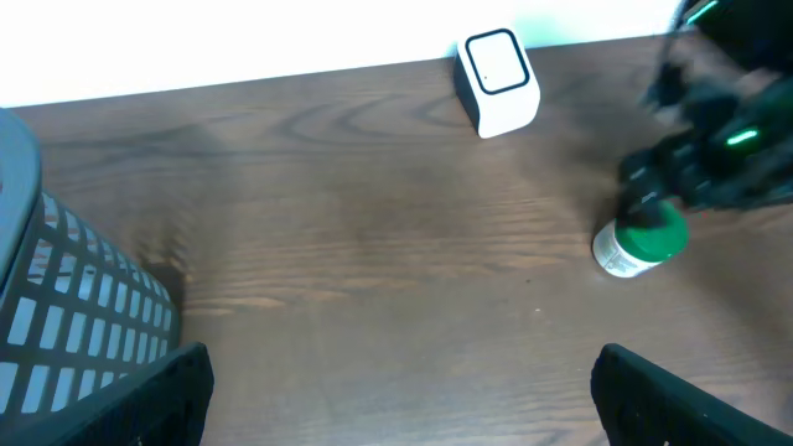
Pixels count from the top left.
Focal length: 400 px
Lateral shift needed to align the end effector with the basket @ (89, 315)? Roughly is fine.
22 centimeters to the left
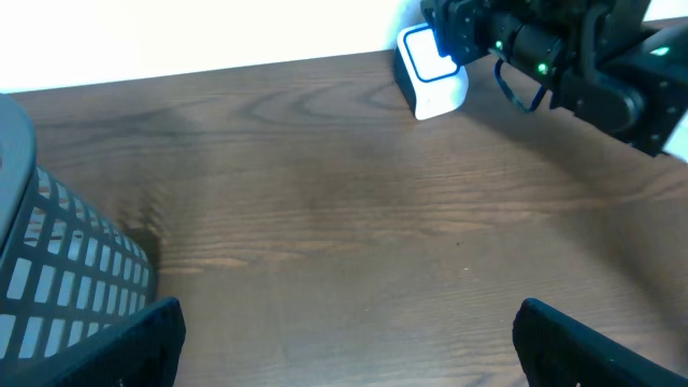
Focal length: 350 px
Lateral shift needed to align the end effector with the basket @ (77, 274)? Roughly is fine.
22 centimeters to the left
